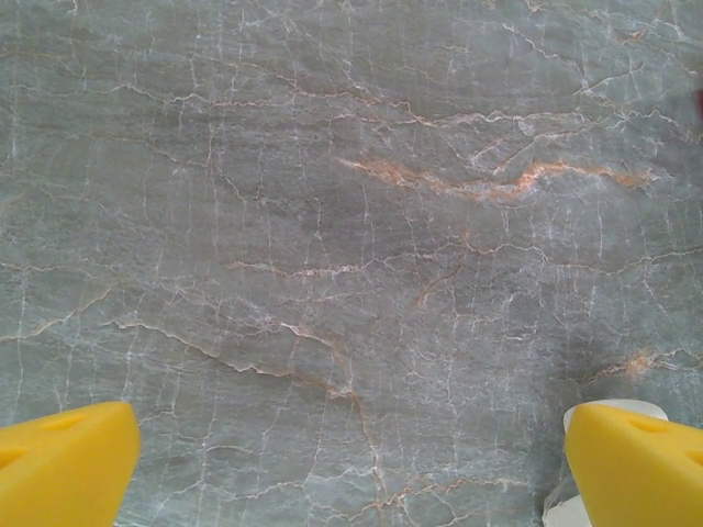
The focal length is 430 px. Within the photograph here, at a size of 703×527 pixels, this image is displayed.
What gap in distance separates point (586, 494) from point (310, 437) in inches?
4.60

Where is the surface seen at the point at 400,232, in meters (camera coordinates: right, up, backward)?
(0.025, 0.015, -0.201)

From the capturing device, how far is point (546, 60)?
0.758ft

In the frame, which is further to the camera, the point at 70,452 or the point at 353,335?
the point at 353,335

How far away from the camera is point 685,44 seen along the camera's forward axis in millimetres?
255

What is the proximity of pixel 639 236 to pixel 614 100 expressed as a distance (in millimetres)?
77

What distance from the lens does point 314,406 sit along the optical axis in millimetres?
183

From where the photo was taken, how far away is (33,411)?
0.16 metres

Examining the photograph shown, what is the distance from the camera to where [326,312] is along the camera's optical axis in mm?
189

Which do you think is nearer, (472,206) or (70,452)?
(70,452)

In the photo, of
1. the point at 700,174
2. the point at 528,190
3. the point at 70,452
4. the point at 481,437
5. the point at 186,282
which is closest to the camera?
the point at 70,452

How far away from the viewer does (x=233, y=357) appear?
0.18 m

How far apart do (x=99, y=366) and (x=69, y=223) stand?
2.26 inches

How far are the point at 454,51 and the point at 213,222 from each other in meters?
0.15

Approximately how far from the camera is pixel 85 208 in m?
0.17

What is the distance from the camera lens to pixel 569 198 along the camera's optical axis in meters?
0.22

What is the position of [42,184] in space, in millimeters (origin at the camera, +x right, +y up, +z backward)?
(-120, 31, -169)

